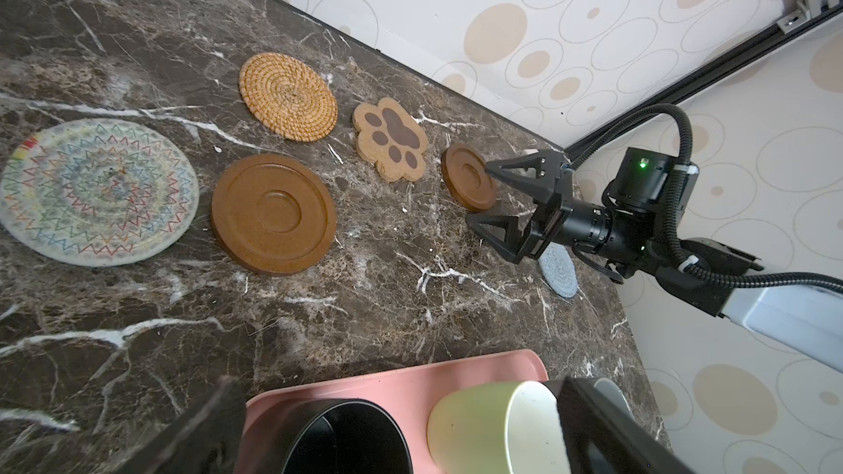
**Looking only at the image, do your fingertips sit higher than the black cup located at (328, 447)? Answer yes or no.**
Yes.

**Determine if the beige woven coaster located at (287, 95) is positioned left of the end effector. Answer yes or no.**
Yes.

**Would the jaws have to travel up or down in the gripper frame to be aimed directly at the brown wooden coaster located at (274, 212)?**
Down.

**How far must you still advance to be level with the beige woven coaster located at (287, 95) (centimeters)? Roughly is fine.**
Roughly 31 cm.

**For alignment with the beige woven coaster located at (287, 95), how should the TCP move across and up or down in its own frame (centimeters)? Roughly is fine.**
Left 12 cm, then up 4 cm.

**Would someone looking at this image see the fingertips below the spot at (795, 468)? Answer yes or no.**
No.

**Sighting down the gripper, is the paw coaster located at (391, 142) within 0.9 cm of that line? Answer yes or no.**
No.

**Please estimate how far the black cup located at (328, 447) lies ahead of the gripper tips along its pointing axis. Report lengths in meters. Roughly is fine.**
Roughly 0.08 m.

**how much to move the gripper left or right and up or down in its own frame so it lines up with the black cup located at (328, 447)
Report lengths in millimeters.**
Left 55 mm, then down 170 mm.

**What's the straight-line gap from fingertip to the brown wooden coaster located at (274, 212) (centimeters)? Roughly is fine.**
Roughly 23 cm.

